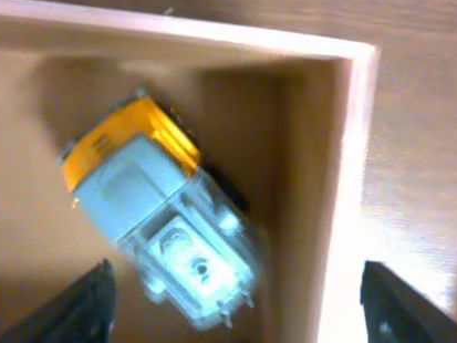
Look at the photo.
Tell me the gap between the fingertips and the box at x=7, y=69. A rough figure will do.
0.18 metres.
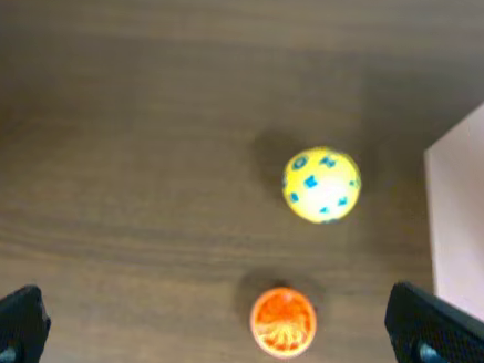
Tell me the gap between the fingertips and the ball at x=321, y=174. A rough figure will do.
0.22 metres.
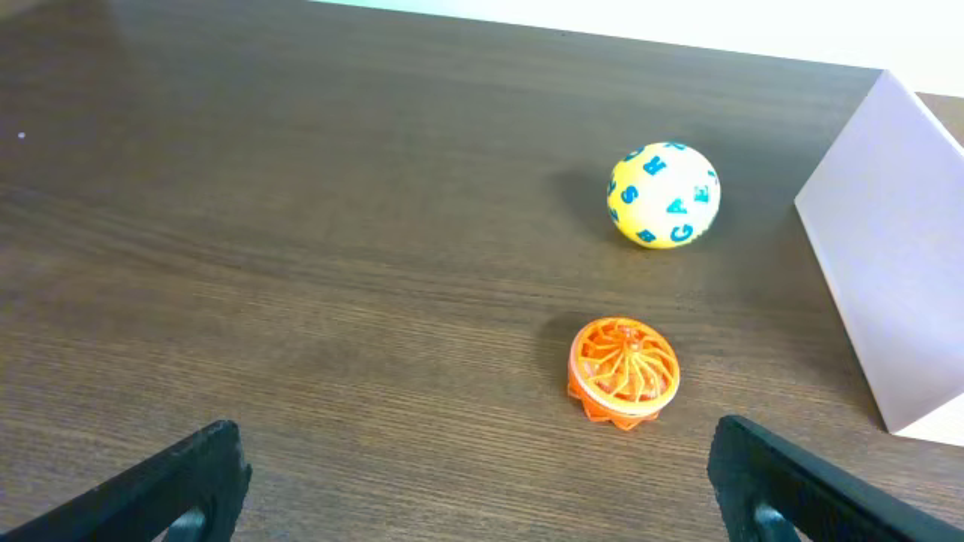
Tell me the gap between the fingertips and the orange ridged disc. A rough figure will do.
0.15 metres.
